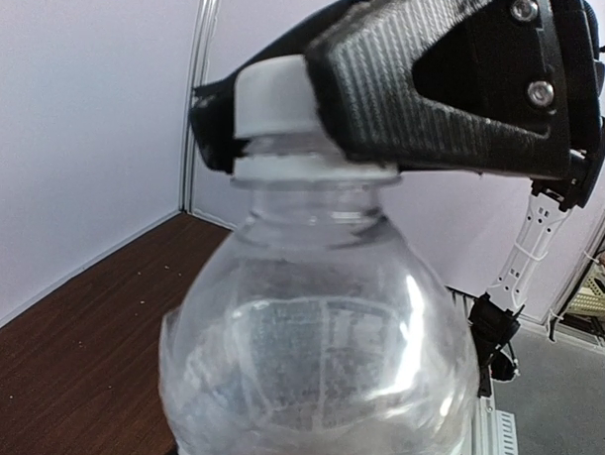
Seen from the camera, of the spot at [29, 143] and the spot at [569, 342] the further one is the spot at [569, 342].
Looking through the camera, the spot at [398, 27] is about 41 millimeters away.
The distance from the spot at [569, 342] to the spot at [174, 214] is 1078 millimeters.
Seen from the camera, the spot at [536, 421] lies at a depth of 409 millimeters.
In terms of distance to the camera, between the spot at [174, 214] and the spot at [499, 375] the larger belongs to the spot at [174, 214].
The camera sees the spot at [137, 159] at a depth of 674 millimeters.
